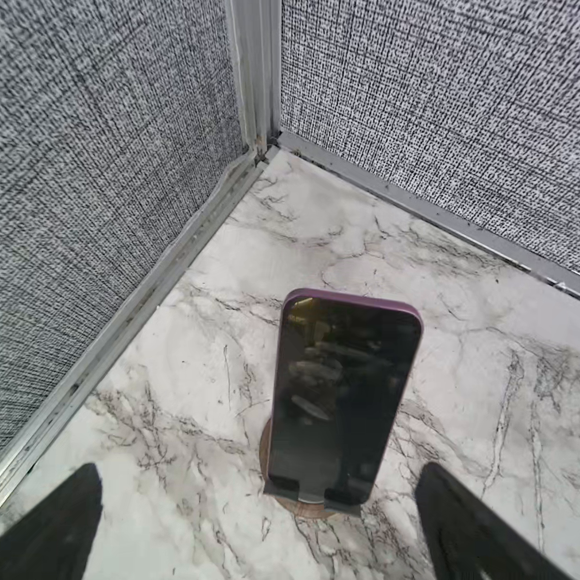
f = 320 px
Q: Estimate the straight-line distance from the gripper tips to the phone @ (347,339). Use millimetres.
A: ~94 mm
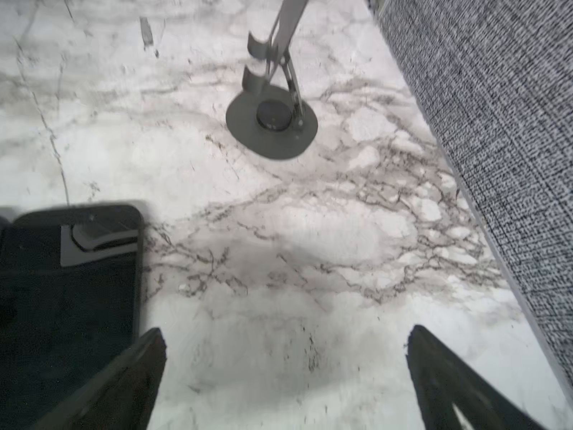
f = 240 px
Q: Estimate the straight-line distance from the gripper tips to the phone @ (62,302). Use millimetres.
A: ~124 mm
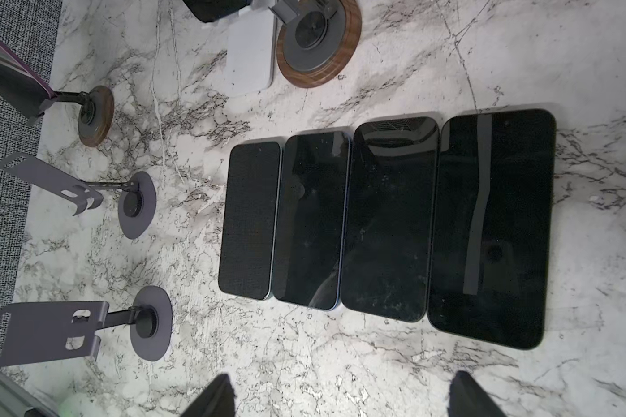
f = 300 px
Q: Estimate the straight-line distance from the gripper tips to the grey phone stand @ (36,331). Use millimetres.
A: ~349 mm
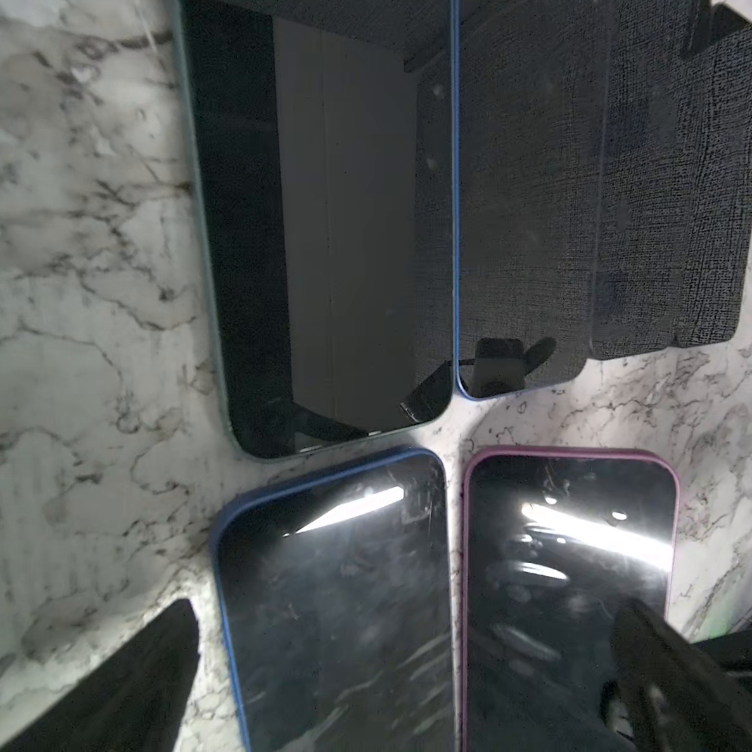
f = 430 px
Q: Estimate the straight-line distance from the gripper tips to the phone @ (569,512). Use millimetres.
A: ~88 mm
